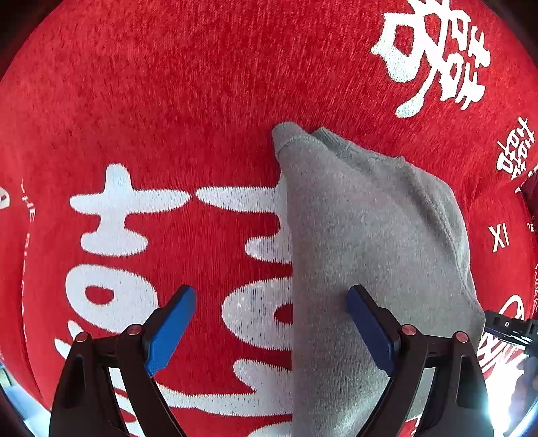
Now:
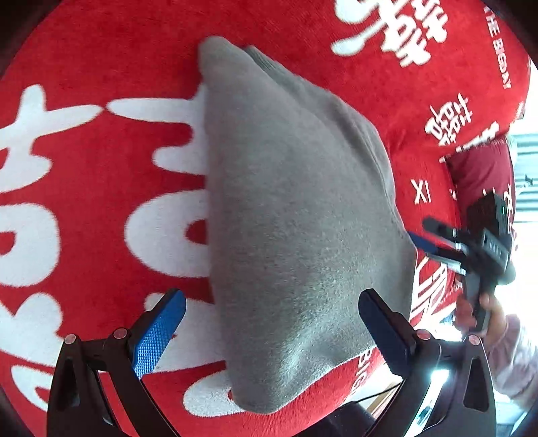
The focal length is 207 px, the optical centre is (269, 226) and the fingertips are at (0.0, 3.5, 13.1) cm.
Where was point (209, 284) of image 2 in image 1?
[291, 355]
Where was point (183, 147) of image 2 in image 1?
[271, 236]
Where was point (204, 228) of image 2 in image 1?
[291, 310]
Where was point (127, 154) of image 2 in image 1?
[220, 243]
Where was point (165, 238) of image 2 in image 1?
[257, 317]
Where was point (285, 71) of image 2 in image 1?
[355, 147]
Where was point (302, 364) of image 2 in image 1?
[356, 424]
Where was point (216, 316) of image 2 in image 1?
[292, 381]
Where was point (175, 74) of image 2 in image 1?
[254, 163]
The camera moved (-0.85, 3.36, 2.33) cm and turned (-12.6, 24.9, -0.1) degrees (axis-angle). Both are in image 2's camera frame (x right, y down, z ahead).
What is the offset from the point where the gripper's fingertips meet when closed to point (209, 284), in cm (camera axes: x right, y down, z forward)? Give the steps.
In image 1: (291, 355)
Lens distortion: too large to triangulate
Estimated depth ≈ 14.2 cm
Right of the camera ≈ -4.4 cm
Down from the camera ≈ 4.2 cm
Offset = (right, down, depth) − fingertips = (-4.4, 4.2, 14.2) − (0.0, 3.5, 13.1) = (-4.4, 0.7, 1.1) cm
Would the fingertips close on that exact spot? maybe
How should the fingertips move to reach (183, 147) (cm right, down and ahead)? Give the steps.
In image 1: (271, 236)
Lens distortion: too large to triangulate
Estimated depth ≈ 14.8 cm
Right of the camera ≈ -7.0 cm
Down from the camera ≈ -6.4 cm
Offset = (right, down, depth) − fingertips = (-7.0, -6.4, 14.8) − (0.0, 3.5, 13.1) = (-7.0, -9.9, 1.7) cm
Would the fingertips close on that exact spot? no
